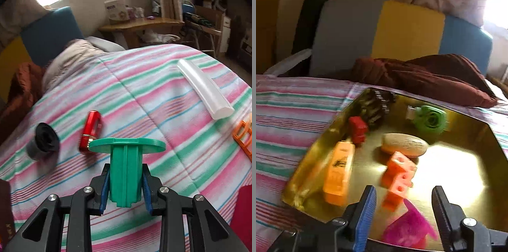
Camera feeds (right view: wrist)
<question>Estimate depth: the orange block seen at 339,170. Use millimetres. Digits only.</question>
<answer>172</answer>
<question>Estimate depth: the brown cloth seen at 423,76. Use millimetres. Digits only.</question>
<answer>476</answer>
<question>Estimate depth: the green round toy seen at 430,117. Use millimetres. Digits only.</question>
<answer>312</answer>
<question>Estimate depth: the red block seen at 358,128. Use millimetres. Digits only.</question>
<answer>240</answer>
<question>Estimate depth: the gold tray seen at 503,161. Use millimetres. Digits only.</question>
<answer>251</answer>
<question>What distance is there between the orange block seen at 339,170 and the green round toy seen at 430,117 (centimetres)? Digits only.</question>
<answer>20.0</answer>
